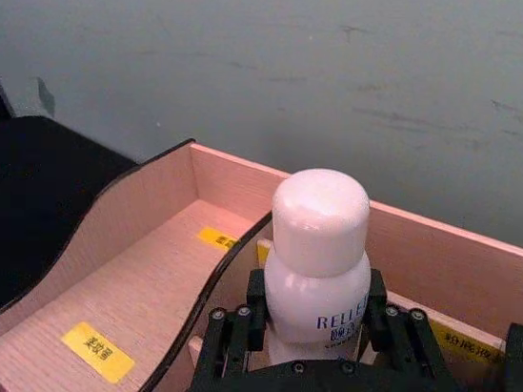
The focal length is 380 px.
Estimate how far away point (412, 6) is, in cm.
23.7
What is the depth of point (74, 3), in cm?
47.4
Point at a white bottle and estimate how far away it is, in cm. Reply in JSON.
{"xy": [317, 264], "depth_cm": 12.2}
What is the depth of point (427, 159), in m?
0.28
